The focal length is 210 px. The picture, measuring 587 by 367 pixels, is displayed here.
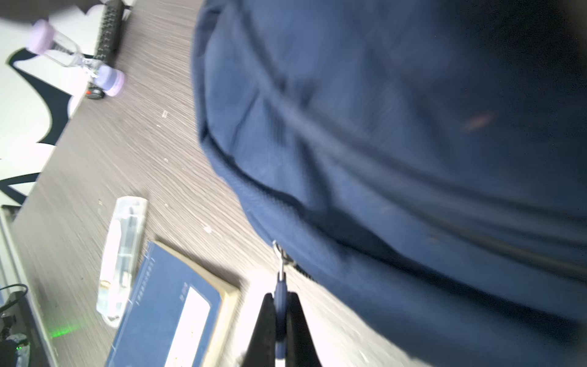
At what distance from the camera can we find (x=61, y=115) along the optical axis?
441mm

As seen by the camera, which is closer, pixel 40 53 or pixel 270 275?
pixel 270 275

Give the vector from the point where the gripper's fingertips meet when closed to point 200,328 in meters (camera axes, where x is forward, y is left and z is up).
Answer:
(0.090, 0.071, -0.070)

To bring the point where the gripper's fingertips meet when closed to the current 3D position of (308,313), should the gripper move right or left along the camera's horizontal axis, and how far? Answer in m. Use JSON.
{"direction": "right", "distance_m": 0.024}

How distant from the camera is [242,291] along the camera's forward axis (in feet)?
0.647

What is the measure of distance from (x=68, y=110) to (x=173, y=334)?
20.56 inches

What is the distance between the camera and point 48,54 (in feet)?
0.917

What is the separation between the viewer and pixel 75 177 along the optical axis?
352 mm

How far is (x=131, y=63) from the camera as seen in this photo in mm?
360

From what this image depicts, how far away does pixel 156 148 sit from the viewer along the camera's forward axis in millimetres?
287

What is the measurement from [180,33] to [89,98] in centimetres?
21.1

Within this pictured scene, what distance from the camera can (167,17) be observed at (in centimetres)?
34.7

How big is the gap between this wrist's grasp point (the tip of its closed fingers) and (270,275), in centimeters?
9.9

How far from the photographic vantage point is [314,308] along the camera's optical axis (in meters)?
0.170

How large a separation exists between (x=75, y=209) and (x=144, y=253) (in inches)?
7.27

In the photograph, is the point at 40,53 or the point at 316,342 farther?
the point at 40,53

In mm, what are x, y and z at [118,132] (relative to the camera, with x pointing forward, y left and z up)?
(331, 262, 79)

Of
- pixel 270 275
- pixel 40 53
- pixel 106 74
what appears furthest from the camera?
pixel 106 74

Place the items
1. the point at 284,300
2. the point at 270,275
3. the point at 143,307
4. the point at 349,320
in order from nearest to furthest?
the point at 284,300
the point at 349,320
the point at 270,275
the point at 143,307

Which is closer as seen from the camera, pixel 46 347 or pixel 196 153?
pixel 196 153

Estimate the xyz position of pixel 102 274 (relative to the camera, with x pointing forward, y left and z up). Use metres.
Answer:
(0.249, 0.216, -0.101)

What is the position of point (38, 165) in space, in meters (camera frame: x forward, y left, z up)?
(0.447, 0.531, 0.040)

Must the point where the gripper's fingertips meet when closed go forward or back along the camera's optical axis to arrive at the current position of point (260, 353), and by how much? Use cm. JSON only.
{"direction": "back", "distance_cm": 3.2}

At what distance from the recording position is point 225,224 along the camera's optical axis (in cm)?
21.9

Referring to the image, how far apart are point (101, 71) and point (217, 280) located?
1.234 feet

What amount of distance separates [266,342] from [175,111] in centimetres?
30.3

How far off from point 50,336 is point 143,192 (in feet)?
0.787
